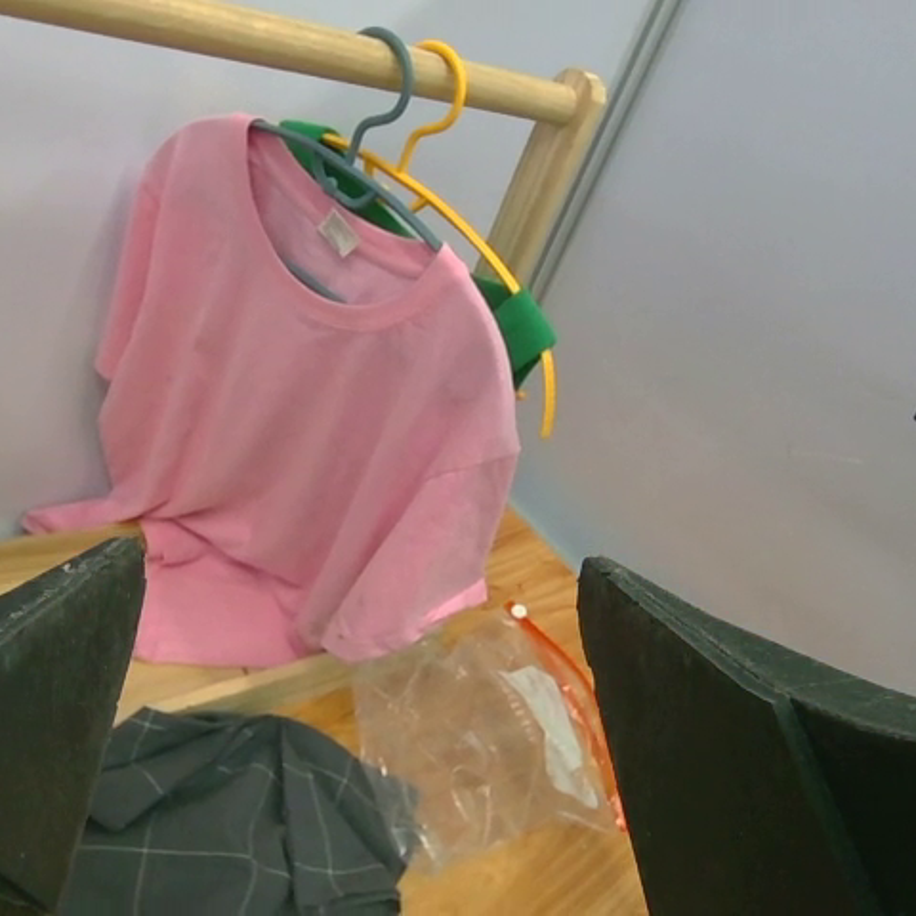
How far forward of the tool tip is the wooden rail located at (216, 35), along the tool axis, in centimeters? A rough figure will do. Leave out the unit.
35

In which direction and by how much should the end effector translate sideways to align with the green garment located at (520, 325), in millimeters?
right by 103

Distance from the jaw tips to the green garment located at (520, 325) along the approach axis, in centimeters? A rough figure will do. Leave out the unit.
32

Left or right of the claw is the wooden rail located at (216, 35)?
left

